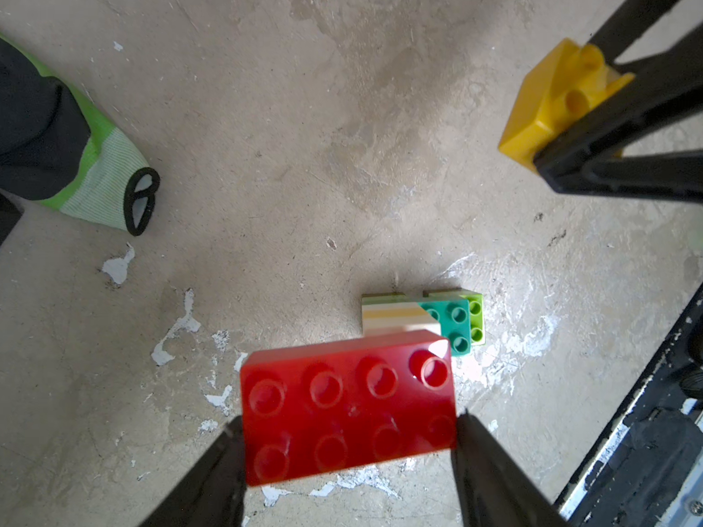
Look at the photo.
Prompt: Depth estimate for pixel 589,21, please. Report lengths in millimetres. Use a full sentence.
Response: The image puts pixel 589,21 at a depth of 234mm.

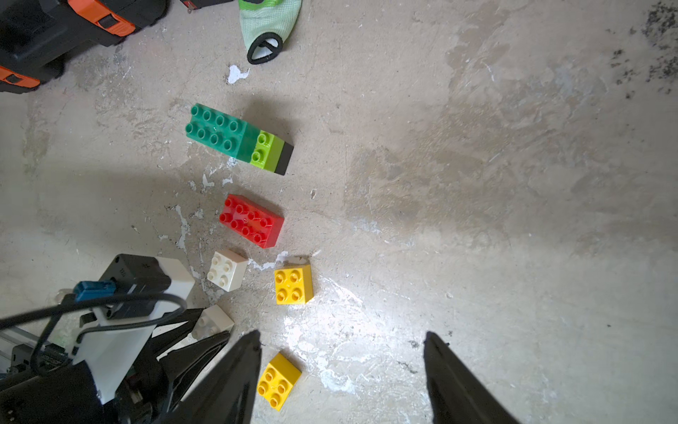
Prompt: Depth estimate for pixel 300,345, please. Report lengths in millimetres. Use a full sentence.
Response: The image puts pixel 300,345 at a depth of 249mm.

